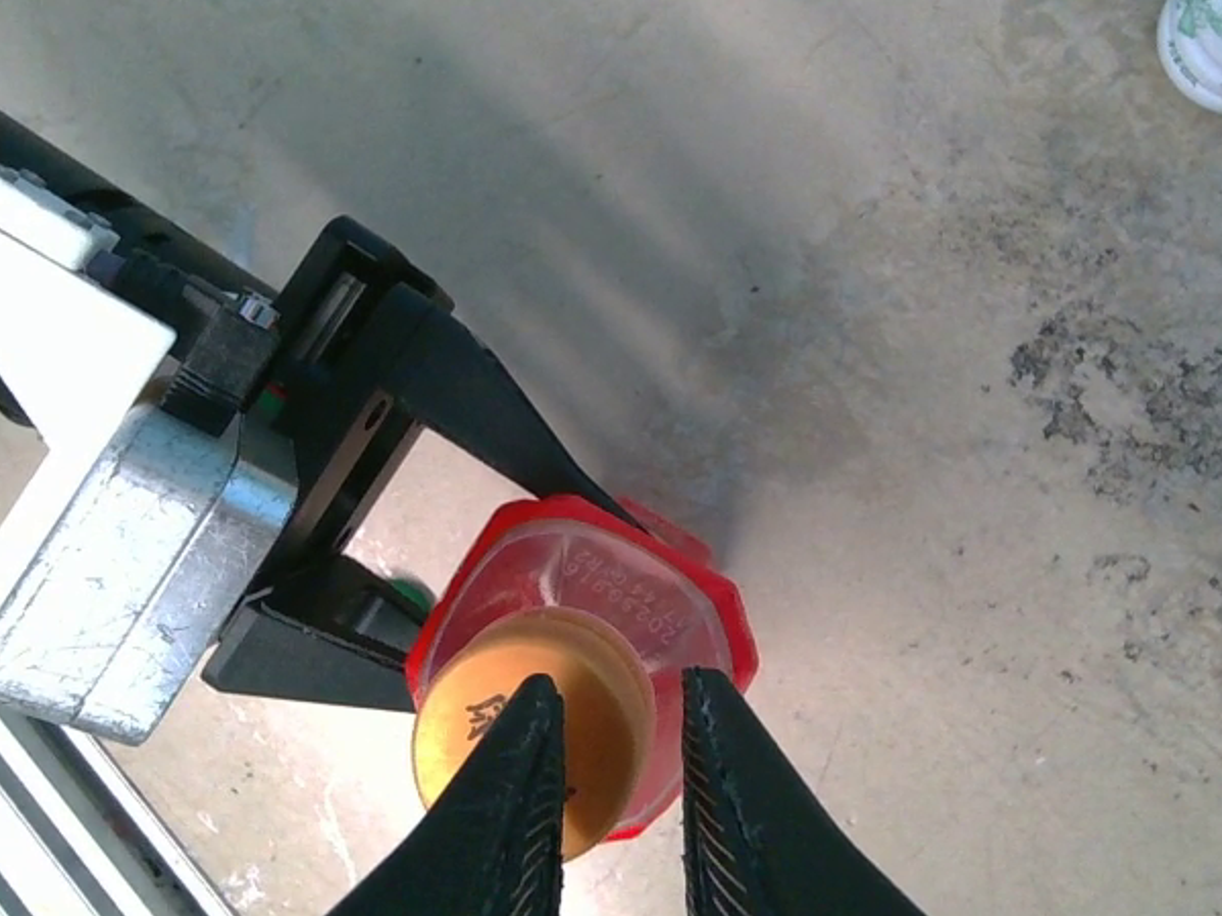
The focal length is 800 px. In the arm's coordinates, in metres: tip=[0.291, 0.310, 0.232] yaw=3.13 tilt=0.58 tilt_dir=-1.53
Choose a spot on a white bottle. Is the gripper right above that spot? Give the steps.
White bottle: pixel (1214, 13)
Going straight down, the gripper lands at: (627, 710)
Gap right in the image ≈ 0.208 m
Gap up in the image ≈ 0.203 m
Image right, in the arm's axes = (cos(yaw), sin(yaw)) = (cos(3.13), sin(3.13)) = (-1.000, 0.012)
Image up, in the arm's axes = (-sin(yaw), cos(yaw)) = (-0.012, -1.000)
Move = gap right × image right + gap up × image up = 0.208 × (-1.000, 0.012) + 0.203 × (-0.012, -1.000) = (-0.210, -0.201) m
New position = tip + move = (0.291, 0.310) + (-0.210, -0.201) = (0.081, 0.109) m
Length of the move = √((-0.210)² + (-0.201)²) = 0.291 m
Lined up (within 0.02 m)? 0.291 ≥ 0.02, so no
